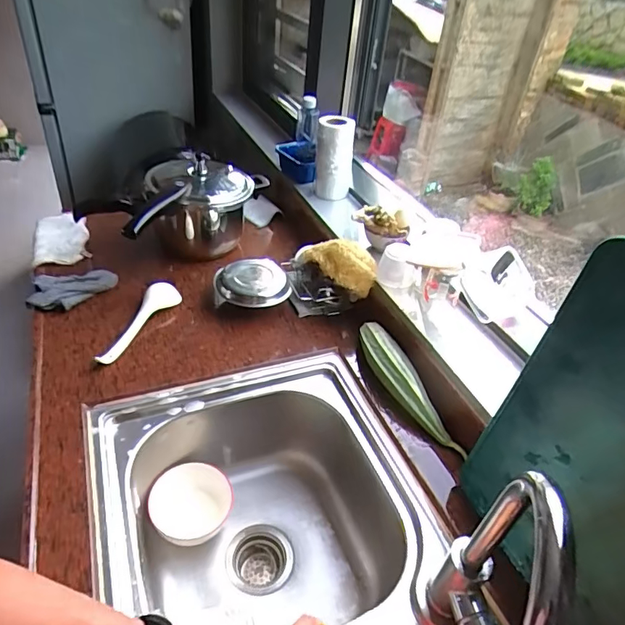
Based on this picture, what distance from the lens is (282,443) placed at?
869mm

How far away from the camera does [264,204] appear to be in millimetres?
1222

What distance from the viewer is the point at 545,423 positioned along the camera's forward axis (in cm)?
54.3

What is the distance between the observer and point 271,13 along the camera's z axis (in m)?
1.795

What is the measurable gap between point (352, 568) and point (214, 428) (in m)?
0.326

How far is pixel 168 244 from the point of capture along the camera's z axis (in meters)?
1.170

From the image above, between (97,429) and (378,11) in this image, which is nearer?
(97,429)

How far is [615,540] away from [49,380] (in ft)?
2.528

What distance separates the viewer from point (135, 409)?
74.4 cm

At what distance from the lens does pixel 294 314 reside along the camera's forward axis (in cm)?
93.8

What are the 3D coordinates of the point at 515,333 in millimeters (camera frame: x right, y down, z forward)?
(344, 35, 805)

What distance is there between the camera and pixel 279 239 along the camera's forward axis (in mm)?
1190

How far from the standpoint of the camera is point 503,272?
0.763 meters

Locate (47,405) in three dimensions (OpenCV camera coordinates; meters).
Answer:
(-0.398, 0.140, 0.716)

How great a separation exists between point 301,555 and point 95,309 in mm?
571

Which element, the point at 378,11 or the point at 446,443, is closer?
the point at 446,443

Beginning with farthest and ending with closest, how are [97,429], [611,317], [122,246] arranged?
[122,246] > [97,429] > [611,317]

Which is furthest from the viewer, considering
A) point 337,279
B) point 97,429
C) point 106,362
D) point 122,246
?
point 122,246

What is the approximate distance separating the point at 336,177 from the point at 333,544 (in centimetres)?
79.7

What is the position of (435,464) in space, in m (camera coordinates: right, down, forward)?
(0.188, 0.232, 0.728)

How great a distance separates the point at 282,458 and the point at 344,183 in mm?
673

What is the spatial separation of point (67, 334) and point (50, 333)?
0.027 m

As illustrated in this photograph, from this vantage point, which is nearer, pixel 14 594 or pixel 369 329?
pixel 14 594
